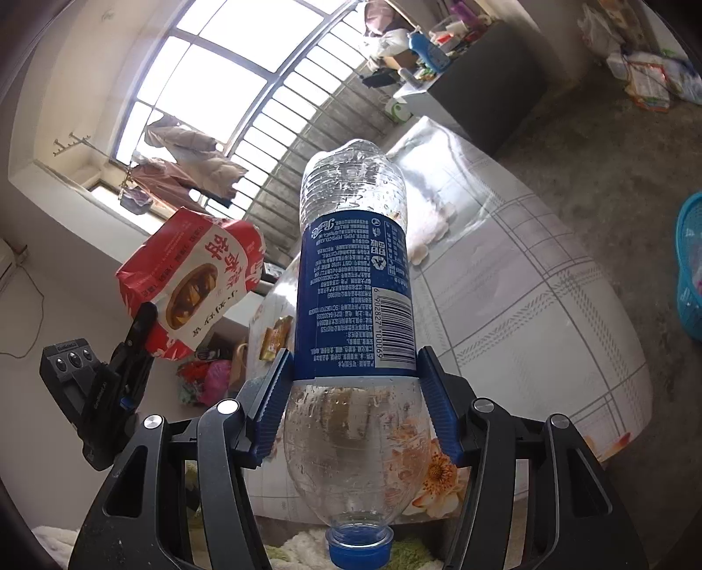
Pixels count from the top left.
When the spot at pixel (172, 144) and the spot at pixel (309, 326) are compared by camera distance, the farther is the spot at pixel (172, 144).
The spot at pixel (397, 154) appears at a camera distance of 1.6ft.
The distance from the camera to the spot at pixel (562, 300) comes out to 0.5ft.
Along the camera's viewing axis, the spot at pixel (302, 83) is 5.5ft out.
